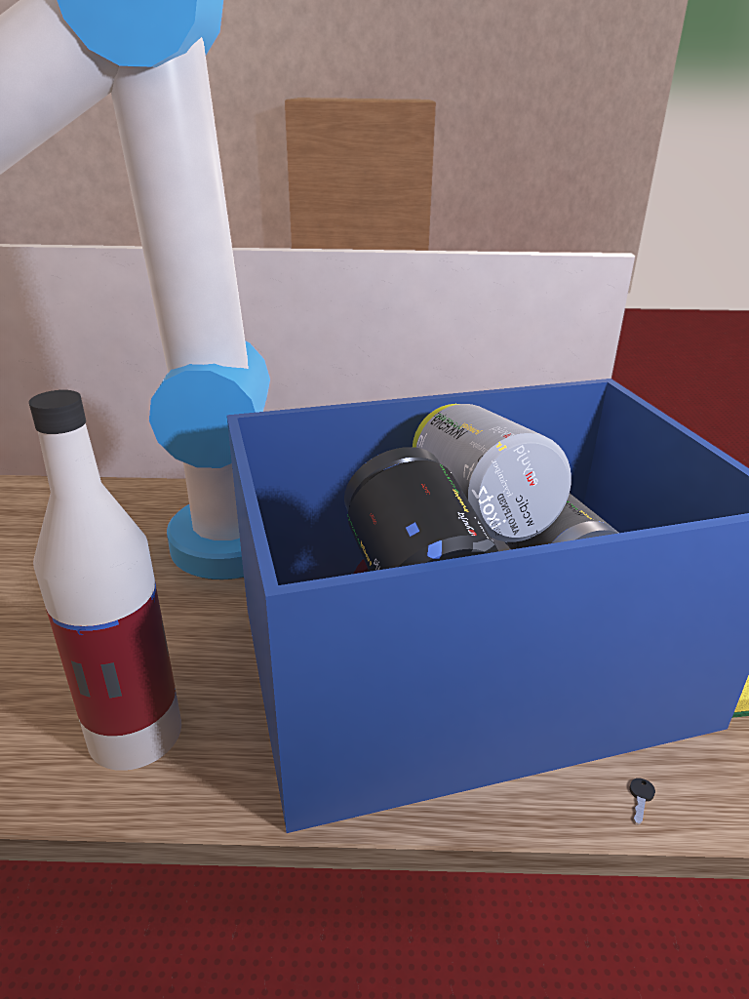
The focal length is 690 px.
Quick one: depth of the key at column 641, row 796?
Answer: Maybe 21.0 inches.
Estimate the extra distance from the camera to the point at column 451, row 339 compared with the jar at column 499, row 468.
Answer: Approximately 26.8 inches.
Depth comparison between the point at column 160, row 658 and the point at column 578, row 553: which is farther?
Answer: My answer is the point at column 160, row 658.
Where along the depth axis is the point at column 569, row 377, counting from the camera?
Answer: Around 47.5 inches.
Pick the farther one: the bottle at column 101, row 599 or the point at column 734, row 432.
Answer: The farther one is the point at column 734, row 432.
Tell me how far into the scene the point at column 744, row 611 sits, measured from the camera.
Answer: Maybe 20.4 inches.
